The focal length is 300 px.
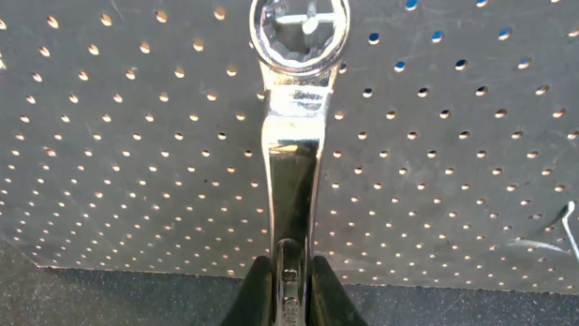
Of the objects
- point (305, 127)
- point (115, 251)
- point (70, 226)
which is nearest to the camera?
point (305, 127)

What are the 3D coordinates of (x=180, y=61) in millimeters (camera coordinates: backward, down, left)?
(-142, -48, 52)

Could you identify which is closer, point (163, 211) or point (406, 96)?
point (406, 96)

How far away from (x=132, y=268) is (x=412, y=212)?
0.26 meters

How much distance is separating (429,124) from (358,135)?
0.04 meters

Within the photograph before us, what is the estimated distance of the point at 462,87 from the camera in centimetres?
14.2

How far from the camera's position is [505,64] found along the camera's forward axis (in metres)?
0.13

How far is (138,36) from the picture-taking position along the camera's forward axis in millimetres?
136

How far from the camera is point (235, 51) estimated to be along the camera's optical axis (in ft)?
0.45

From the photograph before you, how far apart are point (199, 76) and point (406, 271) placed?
22.1 cm

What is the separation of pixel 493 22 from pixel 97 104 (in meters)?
0.19

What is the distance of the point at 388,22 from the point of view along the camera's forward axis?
12.5 centimetres

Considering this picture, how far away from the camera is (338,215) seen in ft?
0.69

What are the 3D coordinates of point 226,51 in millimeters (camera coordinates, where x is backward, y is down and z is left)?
(-138, -51, 29)

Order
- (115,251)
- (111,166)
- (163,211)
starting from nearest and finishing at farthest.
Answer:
(111,166)
(163,211)
(115,251)

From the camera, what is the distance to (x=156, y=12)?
0.421 feet

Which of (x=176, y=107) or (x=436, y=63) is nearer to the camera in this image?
(x=436, y=63)

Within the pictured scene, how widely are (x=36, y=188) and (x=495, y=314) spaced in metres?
0.37

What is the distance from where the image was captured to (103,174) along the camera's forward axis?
0.662 feet

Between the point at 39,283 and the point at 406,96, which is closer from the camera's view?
the point at 406,96

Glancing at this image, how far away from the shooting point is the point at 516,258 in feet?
0.75

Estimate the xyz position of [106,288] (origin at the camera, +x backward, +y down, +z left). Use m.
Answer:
(-0.287, 0.121, 0.177)

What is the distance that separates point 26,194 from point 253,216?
0.570 ft
